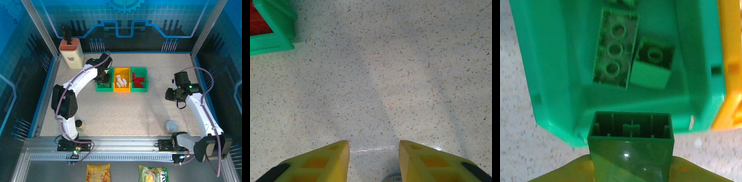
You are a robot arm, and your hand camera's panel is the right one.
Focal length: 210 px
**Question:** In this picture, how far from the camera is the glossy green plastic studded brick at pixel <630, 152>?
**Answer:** 8.0 cm

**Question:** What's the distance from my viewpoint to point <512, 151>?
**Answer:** 23.4 cm

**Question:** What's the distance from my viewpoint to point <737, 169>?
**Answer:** 21.2 cm

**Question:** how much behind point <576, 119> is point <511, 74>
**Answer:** 3.8 cm

